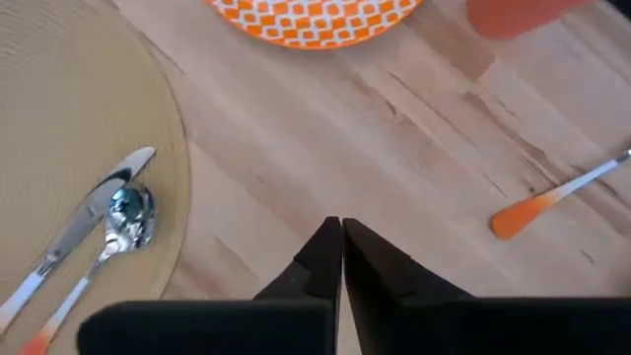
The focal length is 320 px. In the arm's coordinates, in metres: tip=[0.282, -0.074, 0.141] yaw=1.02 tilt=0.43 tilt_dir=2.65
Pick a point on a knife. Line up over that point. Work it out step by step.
Knife: pixel (91, 211)
Where the gripper would land: (331, 215)
Error right in the image ≈ -0.194 m
Error up in the image ≈ 0.003 m
Image right, in the arm's axes = (cos(yaw), sin(yaw)) = (cos(1.02), sin(1.02)) = (0.523, 0.852)
Image up, in the arm's axes = (-sin(yaw), cos(yaw)) = (-0.852, 0.523)
Move = error right * image right + error up * image up = -0.194 * (0.523, 0.852) + 0.003 * (-0.852, 0.523) = (-0.104, -0.164) m
Target = tip + move = (0.282, -0.074) + (-0.104, -0.164) = (0.178, -0.238) m
Length of the move = sqrt((-0.104)^2 + (-0.164)^2) = 0.194 m
Lined up before the move (within 0.02 m)? 0.194 >= 0.02, so no
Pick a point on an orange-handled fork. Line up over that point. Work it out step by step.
Orange-handled fork: pixel (511, 220)
Where the gripper would land: (331, 215)
Error right in the image ≈ 0.147 m
Error up in the image ≈ -0.004 m
Image right, in the arm's axes = (cos(yaw), sin(yaw)) = (cos(1.02), sin(1.02)) = (0.523, 0.852)
Image up, in the arm's axes = (-sin(yaw), cos(yaw)) = (-0.852, 0.523)
Move = error right * image right + error up * image up = 0.147 * (0.523, 0.852) + (-0.004) * (-0.852, 0.523) = (0.080, 0.123) m
Target = tip + move = (0.282, -0.074) + (0.080, 0.123) = (0.362, 0.049) m
Length of the move = sqrt(0.080^2 + 0.123^2) = 0.147 m
Lined up before the move (within 0.02 m)? 0.147 >= 0.02, so no
